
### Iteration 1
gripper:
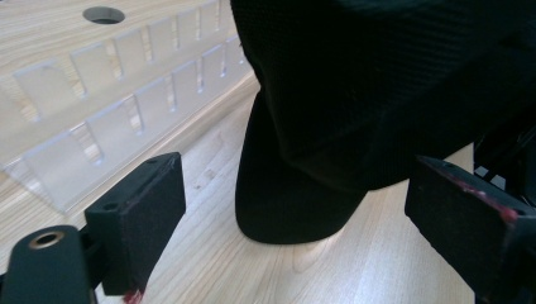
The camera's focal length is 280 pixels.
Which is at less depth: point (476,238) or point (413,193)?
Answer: point (476,238)

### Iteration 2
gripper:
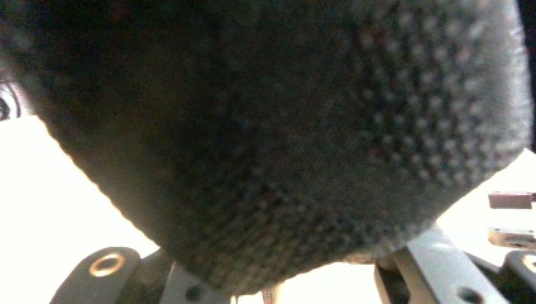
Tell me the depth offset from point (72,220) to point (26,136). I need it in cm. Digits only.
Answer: 5
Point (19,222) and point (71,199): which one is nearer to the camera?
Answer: point (19,222)
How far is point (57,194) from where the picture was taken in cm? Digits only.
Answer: 30
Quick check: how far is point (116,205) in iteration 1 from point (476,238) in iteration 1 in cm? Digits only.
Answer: 9
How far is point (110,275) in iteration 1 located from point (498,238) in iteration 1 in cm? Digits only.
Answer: 9
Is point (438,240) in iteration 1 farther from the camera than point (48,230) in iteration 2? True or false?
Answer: false
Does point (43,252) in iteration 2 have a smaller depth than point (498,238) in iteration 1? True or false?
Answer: false
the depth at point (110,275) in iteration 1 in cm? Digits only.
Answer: 7
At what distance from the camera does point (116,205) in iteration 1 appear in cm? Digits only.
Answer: 6
